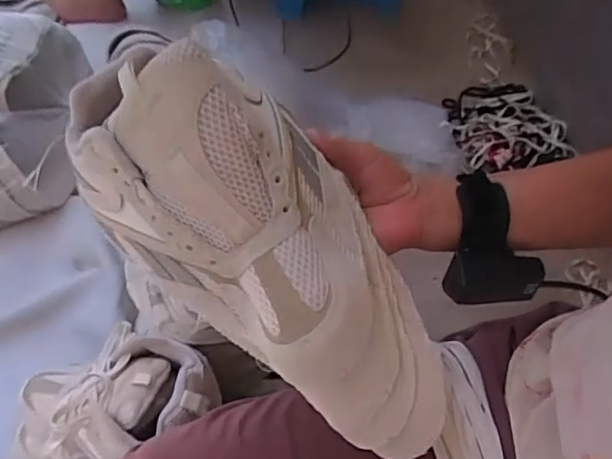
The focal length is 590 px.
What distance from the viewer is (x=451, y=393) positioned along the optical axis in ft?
1.48

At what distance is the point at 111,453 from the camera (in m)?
0.55

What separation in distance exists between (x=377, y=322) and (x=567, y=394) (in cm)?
12.7

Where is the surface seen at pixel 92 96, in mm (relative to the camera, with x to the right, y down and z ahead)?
(-125, -78, 366)

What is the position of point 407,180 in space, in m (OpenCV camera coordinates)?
(0.074, -0.036, 0.431)

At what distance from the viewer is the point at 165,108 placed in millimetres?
298

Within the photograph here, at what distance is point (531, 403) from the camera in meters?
0.41

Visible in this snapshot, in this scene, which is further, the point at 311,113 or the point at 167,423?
the point at 311,113

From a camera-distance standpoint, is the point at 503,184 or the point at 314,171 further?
the point at 503,184

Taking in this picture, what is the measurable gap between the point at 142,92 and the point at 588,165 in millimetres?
317

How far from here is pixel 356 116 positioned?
1187 millimetres

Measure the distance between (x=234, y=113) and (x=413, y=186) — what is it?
175 mm

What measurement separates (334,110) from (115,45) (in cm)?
44.3

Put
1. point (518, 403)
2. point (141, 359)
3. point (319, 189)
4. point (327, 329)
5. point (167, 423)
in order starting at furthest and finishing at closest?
1. point (141, 359)
2. point (167, 423)
3. point (518, 403)
4. point (319, 189)
5. point (327, 329)

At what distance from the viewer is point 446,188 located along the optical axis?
43.9cm

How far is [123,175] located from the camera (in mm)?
327

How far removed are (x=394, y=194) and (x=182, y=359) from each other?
0.30 metres

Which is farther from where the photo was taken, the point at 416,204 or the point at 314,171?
the point at 416,204

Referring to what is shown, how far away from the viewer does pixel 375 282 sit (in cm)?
35.8

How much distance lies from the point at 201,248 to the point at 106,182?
0.07 m

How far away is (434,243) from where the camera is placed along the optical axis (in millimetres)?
435

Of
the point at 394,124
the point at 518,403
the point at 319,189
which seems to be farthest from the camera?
the point at 394,124

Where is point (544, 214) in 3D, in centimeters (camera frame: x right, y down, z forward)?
(18.2, -1.2, 43.9)
